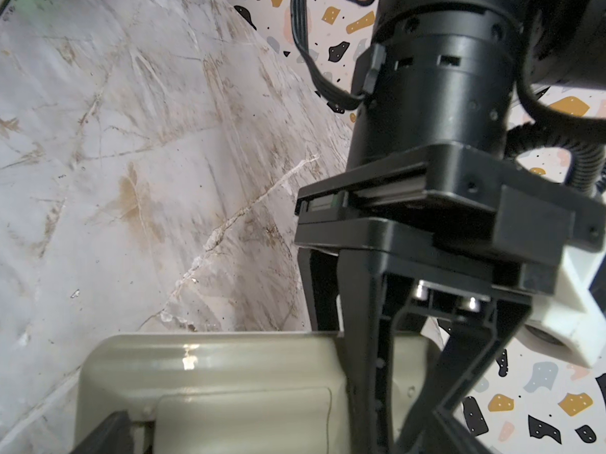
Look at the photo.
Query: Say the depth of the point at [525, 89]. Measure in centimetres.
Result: It's about 13.0 centimetres away.
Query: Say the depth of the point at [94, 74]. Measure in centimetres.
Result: It's about 24.9 centimetres away.
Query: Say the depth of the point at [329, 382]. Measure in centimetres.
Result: It's about 11.7 centimetres away.
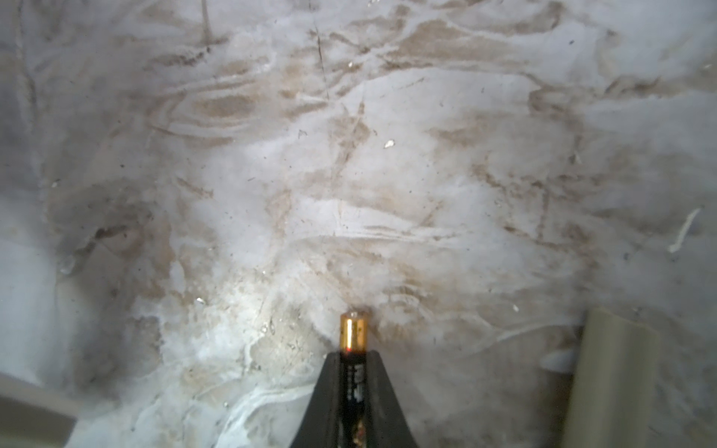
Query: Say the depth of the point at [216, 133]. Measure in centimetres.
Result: It's about 11.1 centimetres away.
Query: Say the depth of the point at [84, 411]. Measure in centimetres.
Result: It's about 10.8 centimetres away.
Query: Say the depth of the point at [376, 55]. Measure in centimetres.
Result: It's about 10.7 centimetres away.
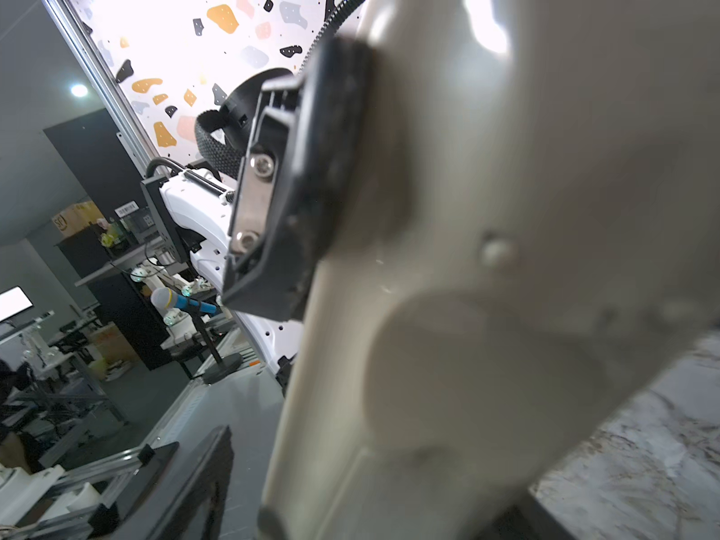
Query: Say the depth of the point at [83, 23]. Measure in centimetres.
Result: It's about 57.5 centimetres away.
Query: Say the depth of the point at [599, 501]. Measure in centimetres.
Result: It's about 27.9 centimetres away.
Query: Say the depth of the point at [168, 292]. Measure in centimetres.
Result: It's about 77.8 centimetres away.
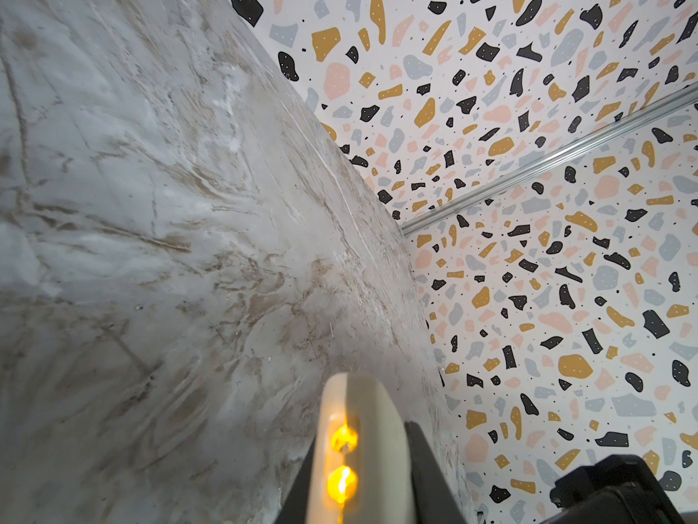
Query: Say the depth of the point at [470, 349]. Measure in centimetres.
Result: It's about 76.4 centimetres away.
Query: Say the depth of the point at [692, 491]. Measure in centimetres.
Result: It's about 50.5 centimetres away.
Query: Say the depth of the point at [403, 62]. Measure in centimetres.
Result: It's about 55.4 centimetres away.
